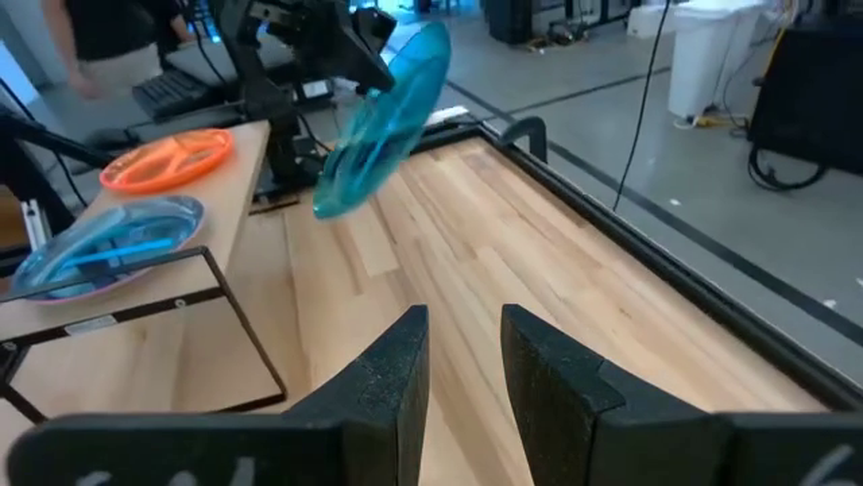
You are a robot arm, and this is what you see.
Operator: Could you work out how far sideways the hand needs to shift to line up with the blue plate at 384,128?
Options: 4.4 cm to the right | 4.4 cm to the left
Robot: 4.4 cm to the left
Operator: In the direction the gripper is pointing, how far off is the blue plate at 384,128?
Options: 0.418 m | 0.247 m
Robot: 0.247 m
